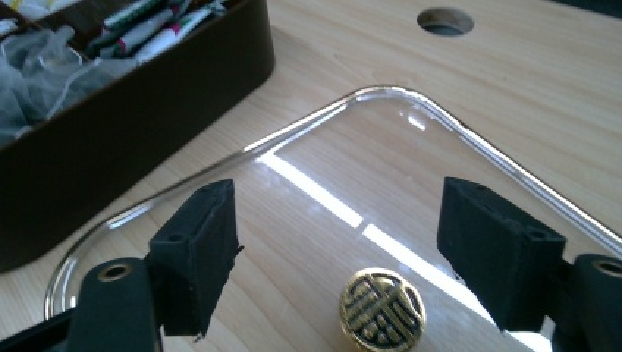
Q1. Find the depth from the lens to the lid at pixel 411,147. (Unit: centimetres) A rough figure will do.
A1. 21 centimetres

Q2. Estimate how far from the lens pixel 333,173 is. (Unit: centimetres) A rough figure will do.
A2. 20 centimetres

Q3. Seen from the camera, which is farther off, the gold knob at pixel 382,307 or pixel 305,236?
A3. Pixel 305,236

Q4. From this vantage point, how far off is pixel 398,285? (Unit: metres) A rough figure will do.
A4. 0.13 metres

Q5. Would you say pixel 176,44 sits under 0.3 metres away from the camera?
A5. Yep

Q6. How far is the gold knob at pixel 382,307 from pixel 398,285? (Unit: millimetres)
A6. 11 millimetres

